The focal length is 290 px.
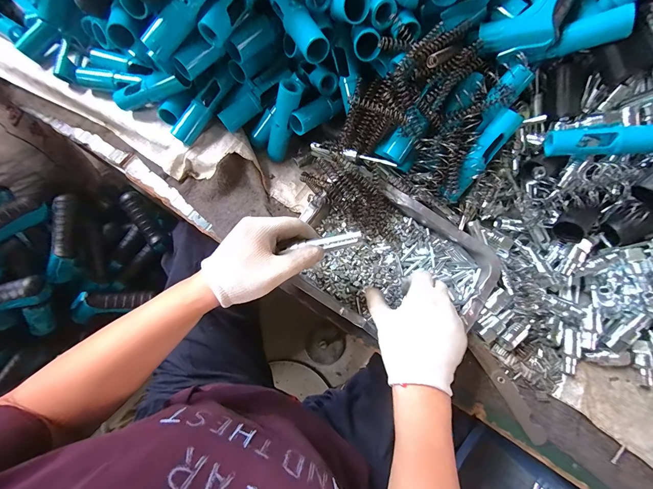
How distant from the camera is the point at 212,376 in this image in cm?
48.8

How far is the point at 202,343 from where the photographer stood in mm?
498

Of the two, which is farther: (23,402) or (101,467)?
(23,402)

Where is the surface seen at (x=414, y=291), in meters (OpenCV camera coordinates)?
(0.100, 0.054, 0.333)

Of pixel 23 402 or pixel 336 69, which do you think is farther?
pixel 336 69

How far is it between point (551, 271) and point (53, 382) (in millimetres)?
564

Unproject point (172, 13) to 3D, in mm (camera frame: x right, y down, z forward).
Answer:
(-166, -249, 314)

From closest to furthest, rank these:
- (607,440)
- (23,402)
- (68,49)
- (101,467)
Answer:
(101,467) → (23,402) → (607,440) → (68,49)

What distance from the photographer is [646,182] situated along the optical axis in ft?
1.063

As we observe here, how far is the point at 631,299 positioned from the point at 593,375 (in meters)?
0.104

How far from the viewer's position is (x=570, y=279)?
1.266 feet

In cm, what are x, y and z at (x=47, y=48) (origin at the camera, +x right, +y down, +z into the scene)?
(-43.8, -30.7, 45.7)

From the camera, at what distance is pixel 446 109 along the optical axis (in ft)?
1.199

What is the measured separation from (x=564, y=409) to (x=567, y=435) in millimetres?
28

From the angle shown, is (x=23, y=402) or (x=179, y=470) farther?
(x=23, y=402)

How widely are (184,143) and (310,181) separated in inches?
7.38

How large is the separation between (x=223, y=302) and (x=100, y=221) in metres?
0.423

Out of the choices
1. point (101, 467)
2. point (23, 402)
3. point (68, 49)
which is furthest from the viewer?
point (68, 49)

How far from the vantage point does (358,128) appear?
0.368 m

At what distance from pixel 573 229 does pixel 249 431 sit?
42.8 cm

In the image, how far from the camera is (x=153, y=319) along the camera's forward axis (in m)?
0.286

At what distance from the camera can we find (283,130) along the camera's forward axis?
1.323ft

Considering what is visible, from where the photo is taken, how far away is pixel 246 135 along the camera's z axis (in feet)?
1.423
